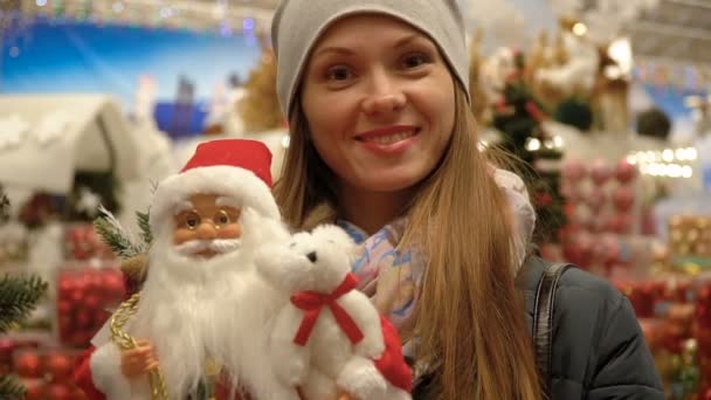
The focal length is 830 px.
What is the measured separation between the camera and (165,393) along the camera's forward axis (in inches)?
36.3

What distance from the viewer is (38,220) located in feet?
10.7

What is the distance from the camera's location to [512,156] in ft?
4.82

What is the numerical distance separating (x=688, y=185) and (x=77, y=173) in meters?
3.52

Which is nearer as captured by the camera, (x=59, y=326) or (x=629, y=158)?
(x=59, y=326)

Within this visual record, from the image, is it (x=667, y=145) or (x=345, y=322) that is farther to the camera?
(x=667, y=145)

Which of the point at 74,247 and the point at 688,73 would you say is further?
the point at 688,73

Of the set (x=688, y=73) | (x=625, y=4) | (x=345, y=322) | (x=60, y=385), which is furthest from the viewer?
(x=688, y=73)

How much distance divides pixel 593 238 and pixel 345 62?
2.76m

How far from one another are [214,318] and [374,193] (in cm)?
45

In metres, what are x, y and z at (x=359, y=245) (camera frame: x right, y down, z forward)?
(0.01, 0.07, 1.27)

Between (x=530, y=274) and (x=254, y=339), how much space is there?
0.47 m

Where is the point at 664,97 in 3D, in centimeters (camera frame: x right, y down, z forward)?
(316, -105, 852)

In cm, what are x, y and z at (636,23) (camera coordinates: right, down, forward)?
(284, -178, 840)

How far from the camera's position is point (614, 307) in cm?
119

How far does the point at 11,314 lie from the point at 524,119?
2.61 m

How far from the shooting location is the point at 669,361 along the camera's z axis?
297 centimetres

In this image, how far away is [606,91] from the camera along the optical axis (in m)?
4.45

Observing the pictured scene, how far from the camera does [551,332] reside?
1169 millimetres

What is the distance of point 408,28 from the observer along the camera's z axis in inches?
47.4

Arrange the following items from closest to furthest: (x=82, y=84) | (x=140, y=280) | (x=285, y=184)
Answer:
(x=140, y=280), (x=285, y=184), (x=82, y=84)

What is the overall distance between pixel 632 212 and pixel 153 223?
313cm

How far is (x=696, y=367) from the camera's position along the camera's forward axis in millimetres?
2906
